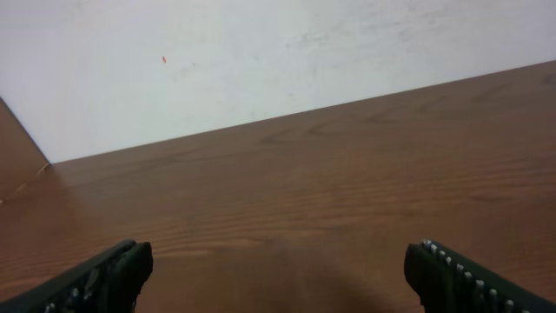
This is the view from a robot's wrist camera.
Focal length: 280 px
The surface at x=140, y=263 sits 10 cm from the camera.
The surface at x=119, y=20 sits 51 cm from the camera.
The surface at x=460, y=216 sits 30 cm from the camera.
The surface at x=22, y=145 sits 59 cm from the camera.
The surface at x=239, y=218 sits 37 cm from the camera.
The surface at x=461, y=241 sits 27 cm from the camera.
